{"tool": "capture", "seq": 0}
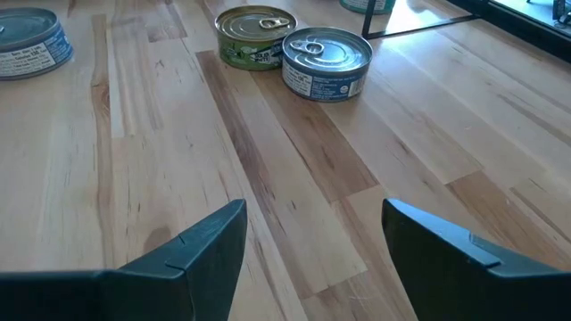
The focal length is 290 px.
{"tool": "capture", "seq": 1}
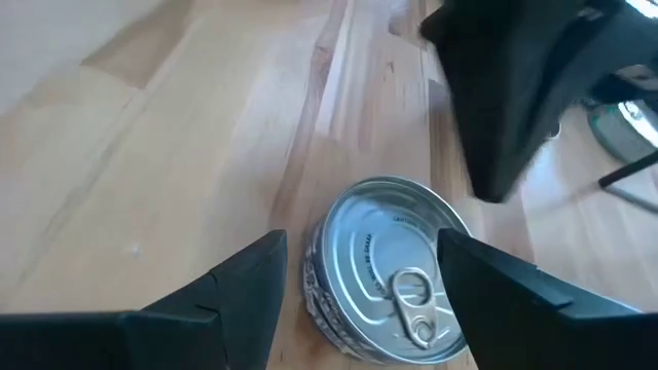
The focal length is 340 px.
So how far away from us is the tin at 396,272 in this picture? Approximately 14.6 centimeters.
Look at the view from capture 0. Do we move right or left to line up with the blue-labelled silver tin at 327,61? Going by the photo, right.
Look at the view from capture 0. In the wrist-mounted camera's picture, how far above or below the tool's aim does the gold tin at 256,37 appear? Just 7.0 centimeters up.
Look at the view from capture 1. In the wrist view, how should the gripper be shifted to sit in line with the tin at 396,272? 1.5 centimeters to the right and 3.1 centimeters down in the tool frame.
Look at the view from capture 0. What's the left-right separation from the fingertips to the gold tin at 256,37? 4.6 centimeters to the left to line up with the gold tin at 256,37.
